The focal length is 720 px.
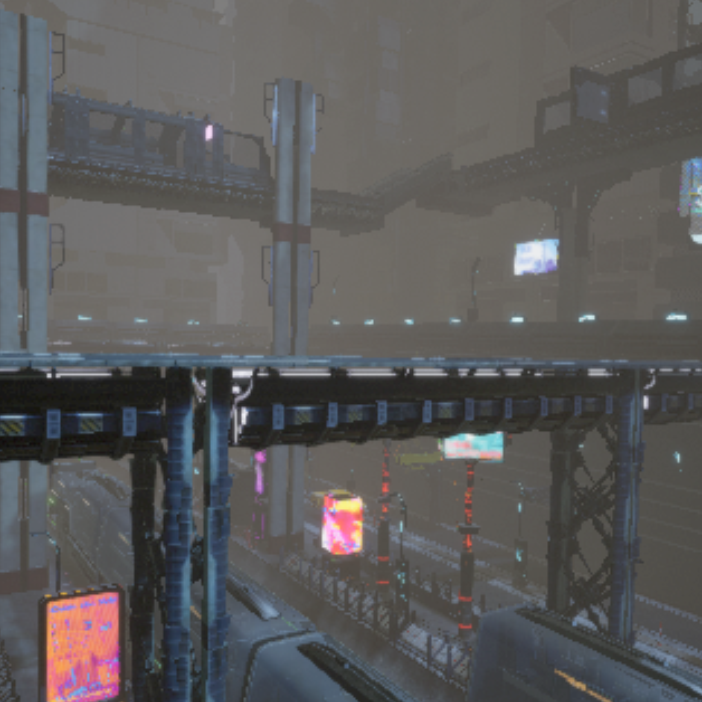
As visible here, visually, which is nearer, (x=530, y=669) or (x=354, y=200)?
(x=530, y=669)

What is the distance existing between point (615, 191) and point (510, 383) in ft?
142

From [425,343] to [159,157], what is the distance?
23.1 meters

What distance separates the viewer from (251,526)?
4776 centimetres

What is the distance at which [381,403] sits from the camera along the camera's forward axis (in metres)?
16.7

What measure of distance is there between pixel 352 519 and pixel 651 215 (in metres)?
31.5

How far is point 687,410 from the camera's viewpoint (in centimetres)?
2284

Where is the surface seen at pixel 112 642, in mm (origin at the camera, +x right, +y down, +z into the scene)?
(-10213, 12618, 30475)

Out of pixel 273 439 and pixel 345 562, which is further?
pixel 345 562

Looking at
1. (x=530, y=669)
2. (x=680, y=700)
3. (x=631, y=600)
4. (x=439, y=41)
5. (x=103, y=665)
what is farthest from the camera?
(x=439, y=41)

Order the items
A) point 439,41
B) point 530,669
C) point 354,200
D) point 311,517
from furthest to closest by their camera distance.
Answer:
point 439,41
point 311,517
point 354,200
point 530,669

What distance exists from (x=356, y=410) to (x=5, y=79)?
2722cm

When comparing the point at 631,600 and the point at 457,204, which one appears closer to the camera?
the point at 631,600

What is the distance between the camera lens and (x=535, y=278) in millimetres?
63135

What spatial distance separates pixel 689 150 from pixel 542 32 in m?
30.5

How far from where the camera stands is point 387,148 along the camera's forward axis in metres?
80.5

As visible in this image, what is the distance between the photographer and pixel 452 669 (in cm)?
2629

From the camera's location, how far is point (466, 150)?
236ft

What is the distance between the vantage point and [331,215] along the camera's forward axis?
44.5 metres

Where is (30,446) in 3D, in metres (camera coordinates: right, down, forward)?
(-5.90, 1.78, 13.27)

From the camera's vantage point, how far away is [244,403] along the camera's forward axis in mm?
15753

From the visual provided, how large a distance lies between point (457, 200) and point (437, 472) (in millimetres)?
19999

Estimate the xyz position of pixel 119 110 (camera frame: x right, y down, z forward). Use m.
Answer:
(-11.81, -12.21, 37.66)
